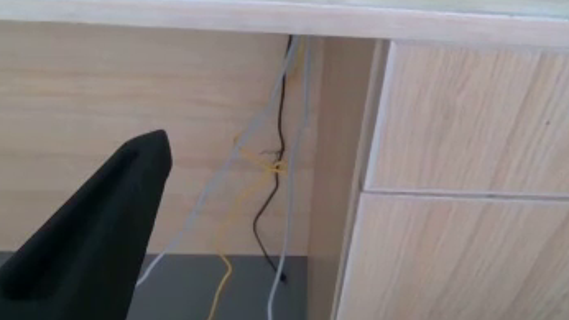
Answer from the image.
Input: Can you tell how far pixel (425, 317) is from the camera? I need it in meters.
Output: 0.535 meters
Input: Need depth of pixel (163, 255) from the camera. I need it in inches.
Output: 49.5 inches
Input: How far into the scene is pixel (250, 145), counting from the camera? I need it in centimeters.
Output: 101.1 centimeters
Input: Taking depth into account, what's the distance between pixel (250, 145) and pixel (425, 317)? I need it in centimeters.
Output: 55.0 centimeters
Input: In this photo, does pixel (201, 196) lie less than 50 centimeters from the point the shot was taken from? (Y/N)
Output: N
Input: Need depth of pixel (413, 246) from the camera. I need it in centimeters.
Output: 45.6 centimeters
